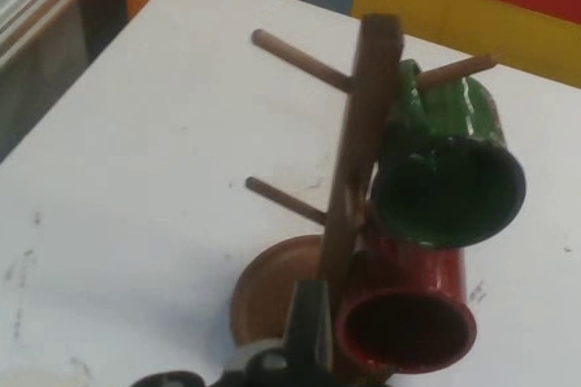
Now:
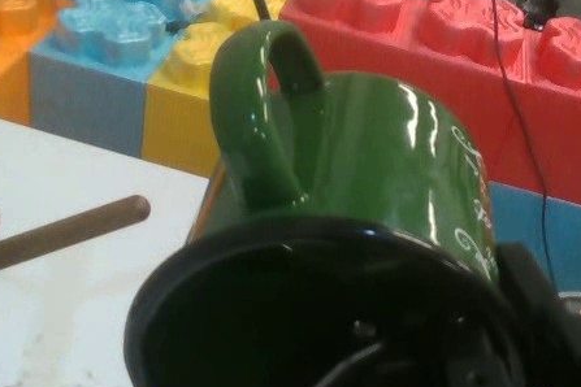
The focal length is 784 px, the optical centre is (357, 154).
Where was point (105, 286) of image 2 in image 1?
hidden
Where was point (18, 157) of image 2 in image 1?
[290, 22]
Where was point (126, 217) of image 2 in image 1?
[485, 64]
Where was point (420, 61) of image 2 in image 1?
out of view
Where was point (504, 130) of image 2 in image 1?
out of view
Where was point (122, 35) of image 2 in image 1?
out of view
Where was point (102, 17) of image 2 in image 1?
out of view
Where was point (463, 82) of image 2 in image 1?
out of view
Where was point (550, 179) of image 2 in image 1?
out of view
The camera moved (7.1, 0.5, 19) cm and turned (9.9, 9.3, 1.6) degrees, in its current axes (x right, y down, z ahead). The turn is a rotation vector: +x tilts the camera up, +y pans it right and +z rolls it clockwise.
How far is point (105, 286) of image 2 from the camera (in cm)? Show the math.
Same point in image 1: hidden, so can't triangulate
Depth by eye ~ 59.8 cm
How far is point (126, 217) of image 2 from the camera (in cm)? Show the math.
Same point in image 1: (485, 64)
Lens distortion: small
Without the rotation = (485, 64) rotated by (-9.9, -9.3, -1.6) degrees = (355, 199)
Shift in x = 355 - 126 = 229 px
Pixels from centre = 355 - 357 = -2 px
Depth = (focal length * move right - pixels from centre * move ahead) / shift = (784 * 7.1 - (-2) * 19) / 229 = (5566.4 - (-38)) / 229 = 5604.4 / 229 = 24.5 cm
